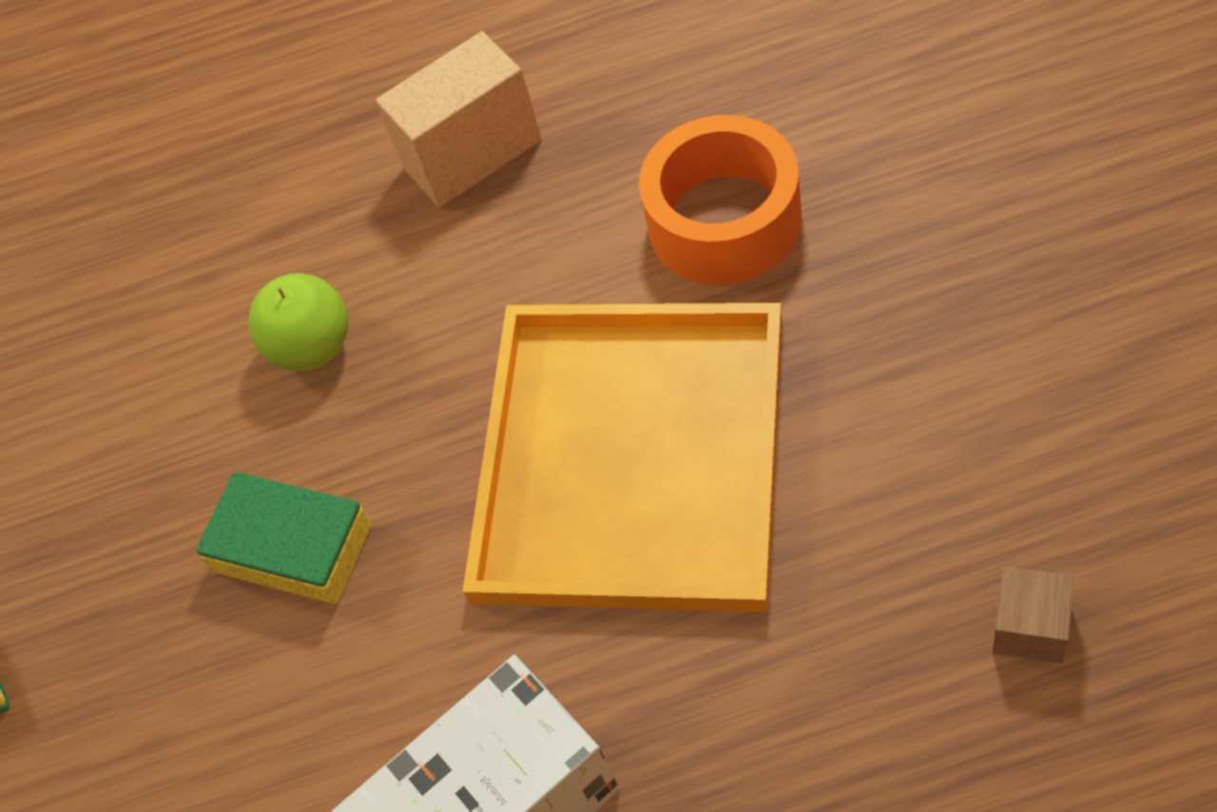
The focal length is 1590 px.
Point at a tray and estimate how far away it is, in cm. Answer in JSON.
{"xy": [629, 458], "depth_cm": 98.7}
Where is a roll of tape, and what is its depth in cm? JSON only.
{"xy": [715, 159], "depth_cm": 107.5}
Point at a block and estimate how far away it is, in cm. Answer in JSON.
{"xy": [1033, 614], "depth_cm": 86.3}
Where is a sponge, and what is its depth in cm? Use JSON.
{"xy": [284, 536], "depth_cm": 96.4}
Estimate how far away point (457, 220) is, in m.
1.11
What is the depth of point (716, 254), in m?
1.02
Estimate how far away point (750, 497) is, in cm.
96.0
